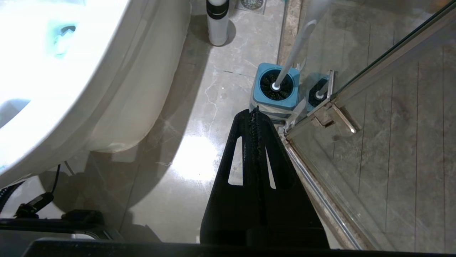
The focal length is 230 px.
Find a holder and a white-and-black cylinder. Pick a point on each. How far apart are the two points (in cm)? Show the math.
Holder: at (262, 99), depth ≈ 51.8 cm
White-and-black cylinder: at (218, 21), depth ≈ 62.9 cm
Gap across the image ≈ 25.0 cm
Depth gap = 62.9 - 51.8 = 11.1 cm
Straight-line distance = √(gap across the image² + depth gap²) = √(25.0² + 11.1²) = 27.4 cm
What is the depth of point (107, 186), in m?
0.628
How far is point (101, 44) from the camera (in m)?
0.278
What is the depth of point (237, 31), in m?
0.764
